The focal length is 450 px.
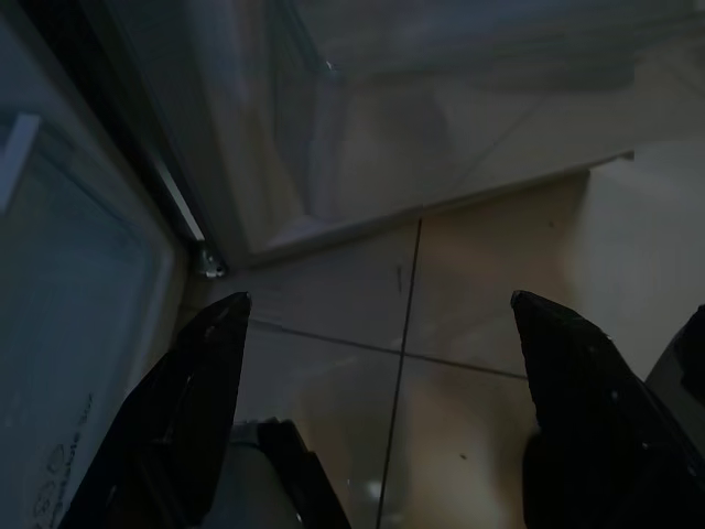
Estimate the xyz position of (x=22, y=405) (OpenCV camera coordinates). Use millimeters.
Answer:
(-200, 86, 265)

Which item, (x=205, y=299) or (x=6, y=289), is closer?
(x=6, y=289)

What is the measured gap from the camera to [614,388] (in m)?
0.074

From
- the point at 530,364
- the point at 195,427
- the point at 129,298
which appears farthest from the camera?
the point at 129,298

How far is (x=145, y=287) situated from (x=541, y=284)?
1.512ft

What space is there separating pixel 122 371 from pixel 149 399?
0.377 meters

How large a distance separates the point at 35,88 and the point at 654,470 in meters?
0.289

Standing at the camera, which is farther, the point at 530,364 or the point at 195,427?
the point at 530,364

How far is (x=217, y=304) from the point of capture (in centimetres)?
10.5

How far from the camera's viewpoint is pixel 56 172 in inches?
10.29

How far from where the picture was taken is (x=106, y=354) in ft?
1.225

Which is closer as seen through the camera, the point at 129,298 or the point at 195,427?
the point at 195,427

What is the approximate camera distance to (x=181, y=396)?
0.247 ft

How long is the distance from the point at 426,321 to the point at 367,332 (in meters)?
0.075

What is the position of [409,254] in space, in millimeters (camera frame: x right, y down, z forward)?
(67, -11, 578)

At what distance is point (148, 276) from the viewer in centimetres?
43.0

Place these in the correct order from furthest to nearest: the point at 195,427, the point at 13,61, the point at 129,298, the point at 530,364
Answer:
the point at 129,298, the point at 13,61, the point at 530,364, the point at 195,427

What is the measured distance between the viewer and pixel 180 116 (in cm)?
25.4

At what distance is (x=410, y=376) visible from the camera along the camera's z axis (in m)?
0.529

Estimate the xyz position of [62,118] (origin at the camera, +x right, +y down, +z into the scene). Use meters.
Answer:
(-0.166, -0.081, 0.250)

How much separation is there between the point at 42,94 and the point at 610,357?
0.914 feet

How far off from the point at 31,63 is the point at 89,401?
253mm

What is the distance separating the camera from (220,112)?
26.2 cm
